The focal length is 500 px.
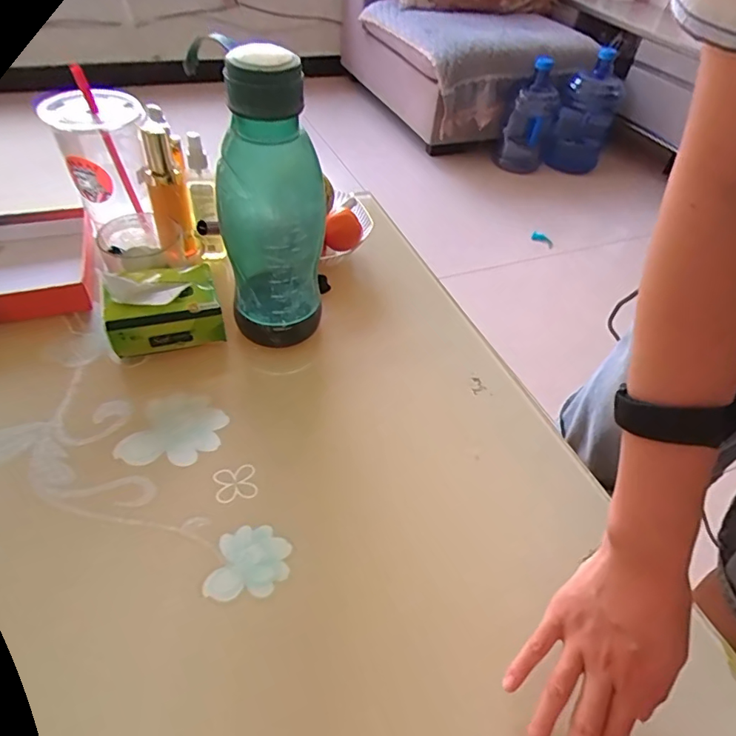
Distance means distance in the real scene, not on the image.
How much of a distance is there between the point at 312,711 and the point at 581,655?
360 mm

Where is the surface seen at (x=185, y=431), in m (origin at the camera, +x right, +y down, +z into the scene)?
(-0.179, 0.062, 0.496)

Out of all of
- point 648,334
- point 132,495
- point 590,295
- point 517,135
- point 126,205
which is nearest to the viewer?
point 648,334

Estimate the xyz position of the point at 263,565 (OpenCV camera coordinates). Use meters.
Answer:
(-0.086, 0.163, 0.416)

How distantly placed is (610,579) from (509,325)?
1.151 meters

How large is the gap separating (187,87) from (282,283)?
2.136 metres

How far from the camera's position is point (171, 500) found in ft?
1.466

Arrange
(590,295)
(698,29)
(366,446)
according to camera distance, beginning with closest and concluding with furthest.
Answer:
1. (698,29)
2. (366,446)
3. (590,295)

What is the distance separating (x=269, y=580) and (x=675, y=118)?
7.077 ft

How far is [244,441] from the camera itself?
1.945 ft

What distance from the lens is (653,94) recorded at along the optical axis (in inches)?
72.19

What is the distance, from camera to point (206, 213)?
629 mm

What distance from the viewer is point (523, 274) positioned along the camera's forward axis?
1.496 metres

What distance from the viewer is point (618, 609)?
33.4 centimetres

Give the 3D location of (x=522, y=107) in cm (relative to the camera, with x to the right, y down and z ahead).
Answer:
(52.7, -88.8, 172.2)

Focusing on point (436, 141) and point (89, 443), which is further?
point (436, 141)

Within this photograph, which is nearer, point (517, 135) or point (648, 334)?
point (648, 334)

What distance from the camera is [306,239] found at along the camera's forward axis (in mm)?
477

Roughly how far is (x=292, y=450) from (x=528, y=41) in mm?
1783

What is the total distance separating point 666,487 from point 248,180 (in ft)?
1.334

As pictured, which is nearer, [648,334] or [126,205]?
[648,334]

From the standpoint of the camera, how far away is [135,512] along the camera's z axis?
0.434 metres

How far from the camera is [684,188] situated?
254 mm
